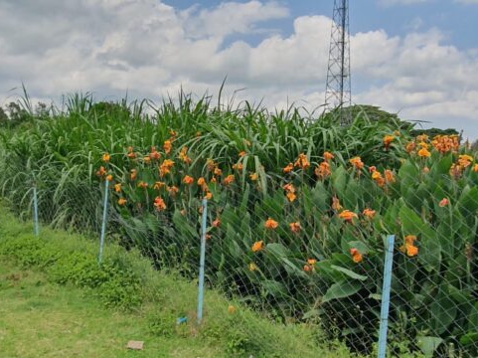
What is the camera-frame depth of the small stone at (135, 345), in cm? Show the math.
Opposite edges: (126, 344), (143, 345)
Actual size across the view ≈ 12.1 cm
Size in the image = √((143 - 126)² + (345 - 344)²) = 17 px
Focal length ≈ 500 px
Depth = focal length · actual size / size in the image = 500 · 12.1 / 17 = 355.9 cm
